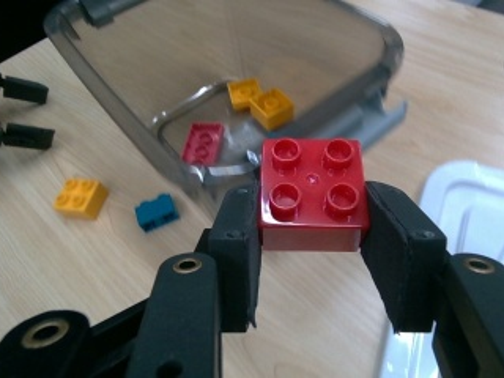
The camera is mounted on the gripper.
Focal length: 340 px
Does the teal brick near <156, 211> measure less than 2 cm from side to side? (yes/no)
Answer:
No
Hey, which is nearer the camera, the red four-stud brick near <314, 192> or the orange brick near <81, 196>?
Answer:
The red four-stud brick
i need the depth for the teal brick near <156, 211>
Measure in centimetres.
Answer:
28.4 cm
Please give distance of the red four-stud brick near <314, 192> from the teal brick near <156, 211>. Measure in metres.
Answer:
0.225 m
